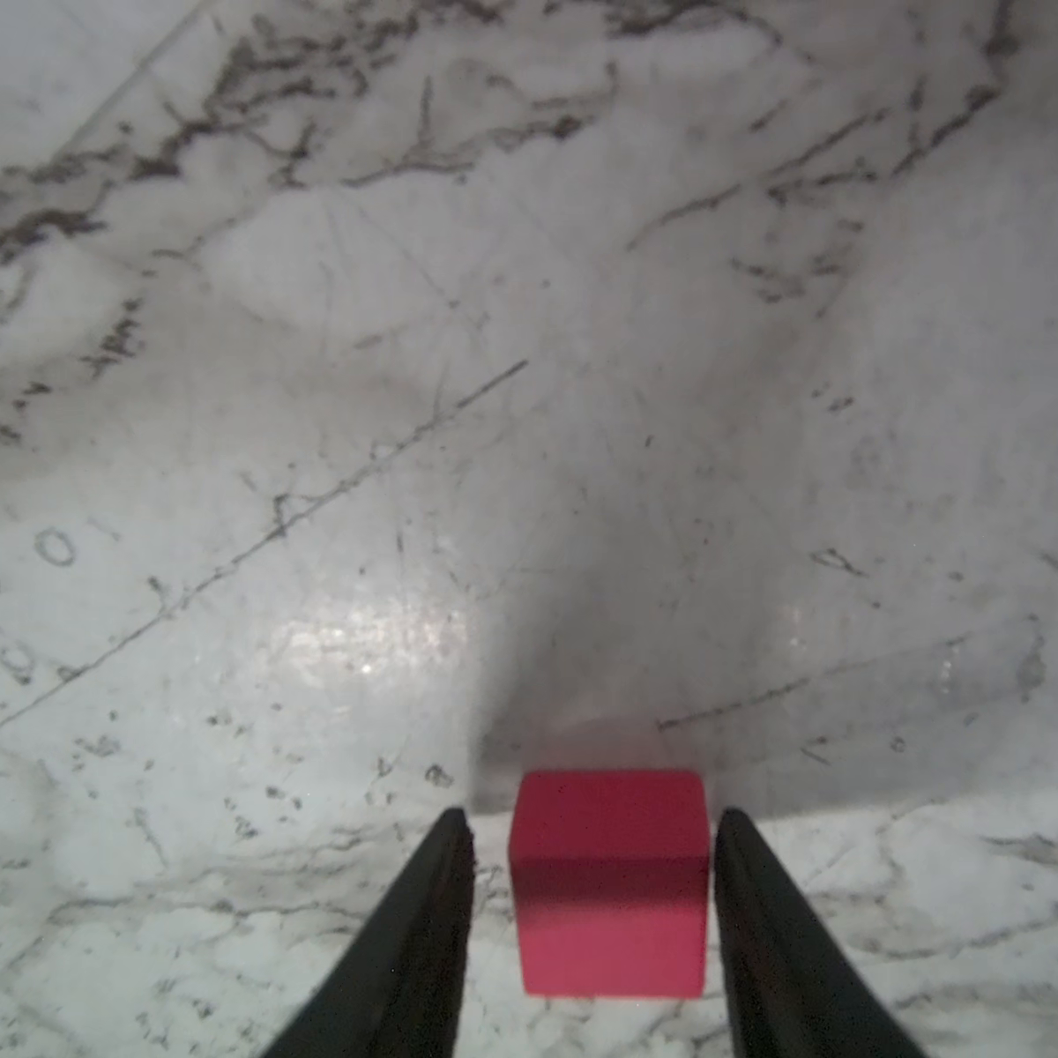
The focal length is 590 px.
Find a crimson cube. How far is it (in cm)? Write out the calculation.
Position in the image: (612, 831)
Opposite edges: (513, 884), (707, 884)
Apparent size = 707 − 513 = 194 px
Real size ≈ 2.8 cm
Distance = focal length × real size / apparent size = 590 × 2.8 / 194 = 8.5 cm
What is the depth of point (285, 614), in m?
0.090
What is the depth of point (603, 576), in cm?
8.6
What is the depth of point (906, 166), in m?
0.067
